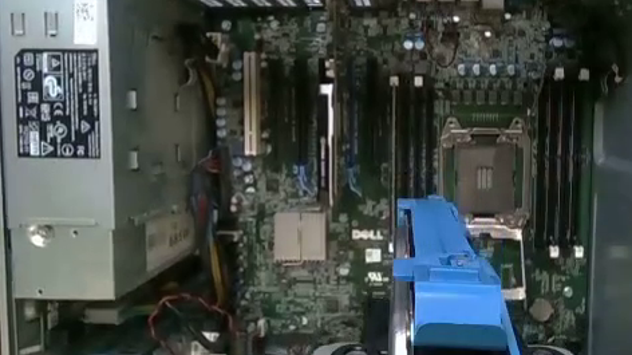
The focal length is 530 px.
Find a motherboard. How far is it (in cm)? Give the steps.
Pixel: (380, 111)
Opposite edges: (223, 177), (588, 167)
Size in the image = √((588 − 223)² + (177 − 167)²) = 365 px
Actual size ≈ 31.5 cm
Depth = focal length × actual size ÷ size in the image = 530 × 31.5 ÷ 365 = 45.7 cm
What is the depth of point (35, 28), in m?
0.31
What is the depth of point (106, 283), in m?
0.32
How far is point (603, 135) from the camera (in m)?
0.44
